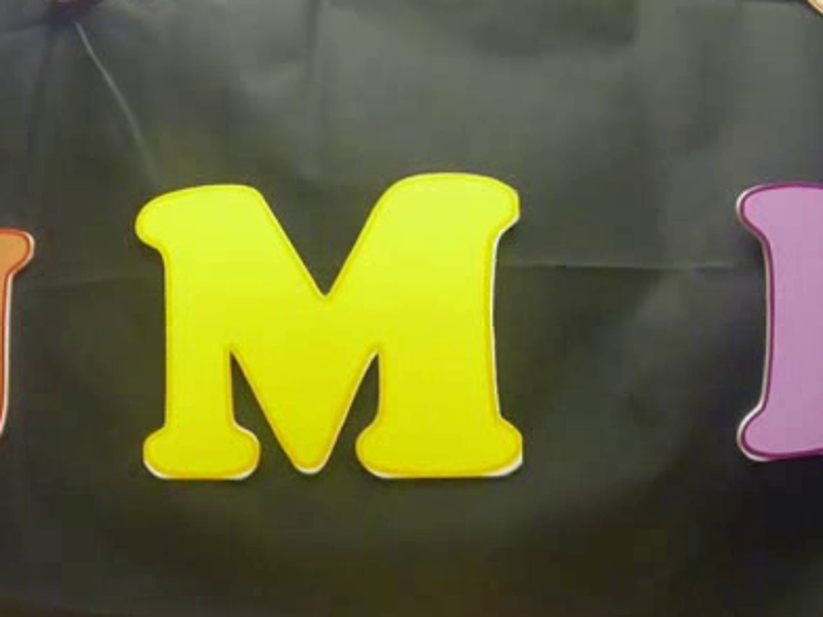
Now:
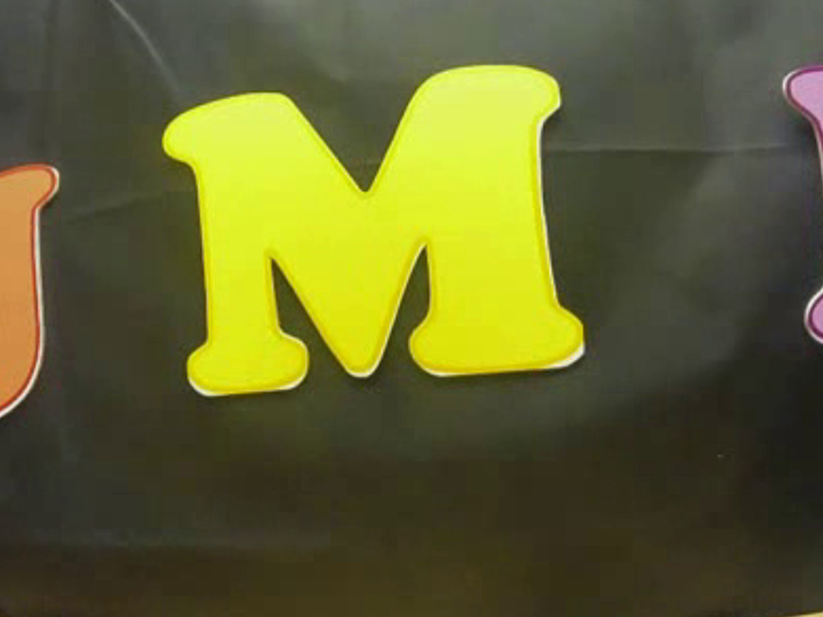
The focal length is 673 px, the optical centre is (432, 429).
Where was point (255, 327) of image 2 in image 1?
[211, 417]
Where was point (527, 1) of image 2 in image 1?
[499, 103]
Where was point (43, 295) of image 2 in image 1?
[10, 360]
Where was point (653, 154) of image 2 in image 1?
[605, 270]
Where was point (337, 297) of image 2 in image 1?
[291, 395]
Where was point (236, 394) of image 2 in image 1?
[189, 479]
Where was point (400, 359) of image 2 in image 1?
[347, 458]
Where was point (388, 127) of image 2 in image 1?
[352, 230]
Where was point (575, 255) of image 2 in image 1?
[521, 368]
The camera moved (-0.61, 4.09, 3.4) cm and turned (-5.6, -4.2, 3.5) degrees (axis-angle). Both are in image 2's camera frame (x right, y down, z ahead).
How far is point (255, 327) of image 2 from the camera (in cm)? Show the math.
Match in image 1: (211, 417)
Lens distortion: too large to triangulate
Depth by eye ≈ 58.8 cm
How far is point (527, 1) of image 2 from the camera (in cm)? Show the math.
Match in image 1: (499, 103)
Lens distortion: too large to triangulate
Depth by eye ≈ 50.9 cm
